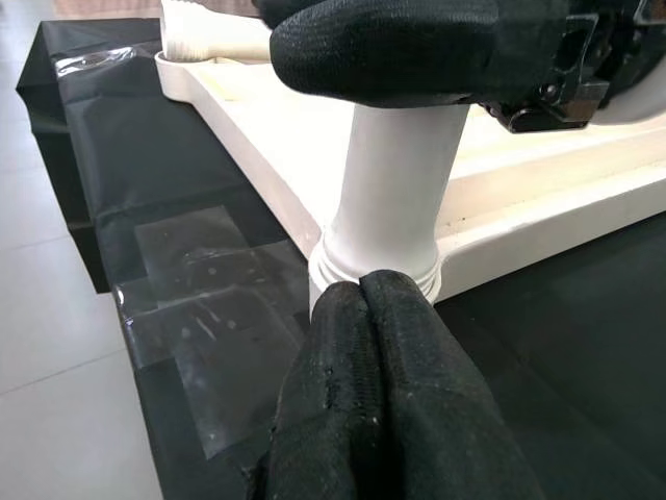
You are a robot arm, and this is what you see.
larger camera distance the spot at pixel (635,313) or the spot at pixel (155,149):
spot at pixel (155,149)
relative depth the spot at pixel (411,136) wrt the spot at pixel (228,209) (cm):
-13.1
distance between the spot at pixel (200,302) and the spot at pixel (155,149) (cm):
15.9
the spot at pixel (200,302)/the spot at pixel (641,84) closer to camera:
spot at pixel (641,84)
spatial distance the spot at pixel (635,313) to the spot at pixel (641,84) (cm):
15.3
